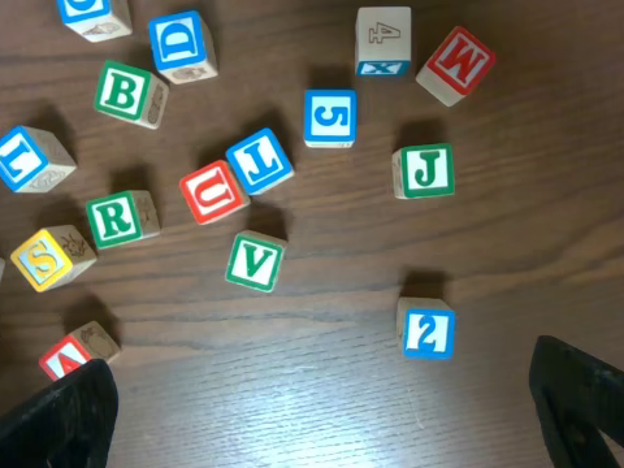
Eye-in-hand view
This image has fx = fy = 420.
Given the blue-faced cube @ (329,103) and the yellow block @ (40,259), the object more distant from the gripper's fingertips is the yellow block.
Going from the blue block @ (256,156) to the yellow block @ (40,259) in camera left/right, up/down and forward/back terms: 0.134 meters to the left, 0.061 meters down and 0.010 meters forward.
